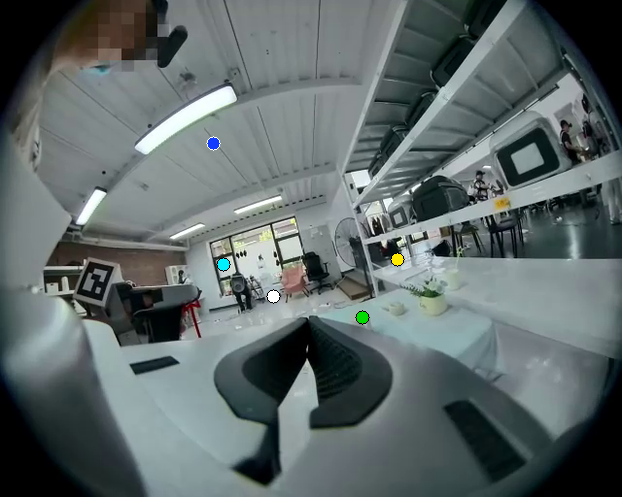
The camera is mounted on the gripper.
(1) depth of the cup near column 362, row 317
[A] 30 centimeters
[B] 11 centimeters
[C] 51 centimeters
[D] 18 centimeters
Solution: [C] 51 centimeters
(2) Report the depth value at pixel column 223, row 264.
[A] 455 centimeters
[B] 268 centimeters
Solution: [A] 455 centimeters
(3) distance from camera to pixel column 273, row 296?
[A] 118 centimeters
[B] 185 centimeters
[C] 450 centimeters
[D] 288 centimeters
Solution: [C] 450 centimeters
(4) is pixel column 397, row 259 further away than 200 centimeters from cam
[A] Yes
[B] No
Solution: [A] Yes
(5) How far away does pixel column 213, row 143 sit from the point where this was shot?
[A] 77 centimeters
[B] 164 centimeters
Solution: [B] 164 centimeters
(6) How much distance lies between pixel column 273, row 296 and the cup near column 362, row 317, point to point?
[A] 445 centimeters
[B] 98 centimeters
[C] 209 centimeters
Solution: [A] 445 centimeters
